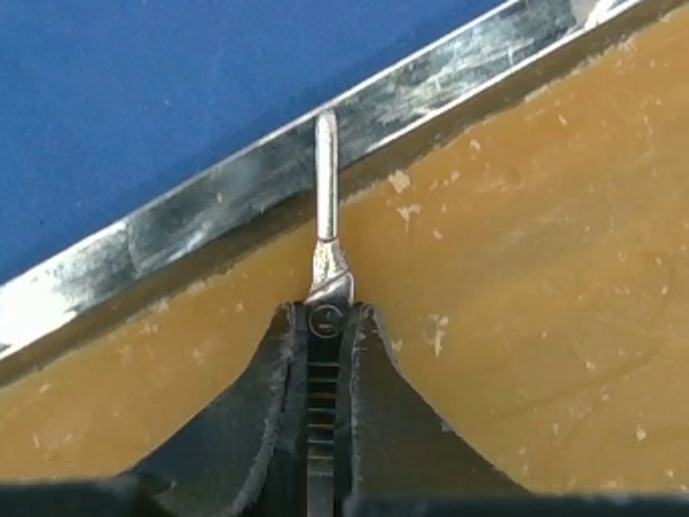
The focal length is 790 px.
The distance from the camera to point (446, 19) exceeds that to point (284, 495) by 9 centimeters.
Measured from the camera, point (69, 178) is 16 centimeters away.
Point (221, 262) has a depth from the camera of 16 centimeters.
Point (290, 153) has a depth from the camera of 15 centimeters.
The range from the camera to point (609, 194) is 15 centimeters.
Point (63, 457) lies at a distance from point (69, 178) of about 6 centimeters.
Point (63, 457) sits 16 centimeters from the camera.
